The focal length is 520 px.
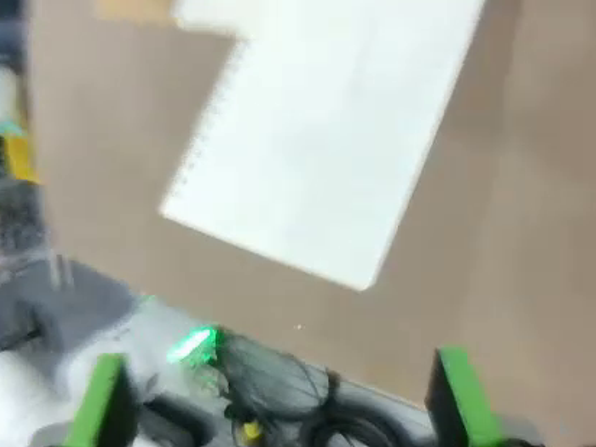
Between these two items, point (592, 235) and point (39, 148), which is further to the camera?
point (39, 148)

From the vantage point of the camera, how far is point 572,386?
1.389 ft

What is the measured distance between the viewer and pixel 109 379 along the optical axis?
12.8 centimetres

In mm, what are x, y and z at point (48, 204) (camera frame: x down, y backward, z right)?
(-32, -788, -404)

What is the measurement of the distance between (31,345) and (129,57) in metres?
2.561

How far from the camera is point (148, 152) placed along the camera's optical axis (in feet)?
2.019

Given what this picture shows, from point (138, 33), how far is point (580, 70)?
1.521 ft

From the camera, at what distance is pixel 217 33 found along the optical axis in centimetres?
50.4

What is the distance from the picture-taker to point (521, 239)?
16.10 inches

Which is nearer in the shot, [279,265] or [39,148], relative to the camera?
[279,265]

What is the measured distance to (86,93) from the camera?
0.647 m

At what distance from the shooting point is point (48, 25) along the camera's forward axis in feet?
2.135

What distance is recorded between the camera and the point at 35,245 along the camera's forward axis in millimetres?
2511

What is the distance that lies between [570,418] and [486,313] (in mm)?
141

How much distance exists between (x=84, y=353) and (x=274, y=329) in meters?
0.336

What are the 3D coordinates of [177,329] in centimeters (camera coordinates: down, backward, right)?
(17.2, -83.8, -19.9)

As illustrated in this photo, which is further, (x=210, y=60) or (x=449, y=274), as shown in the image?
(x=210, y=60)
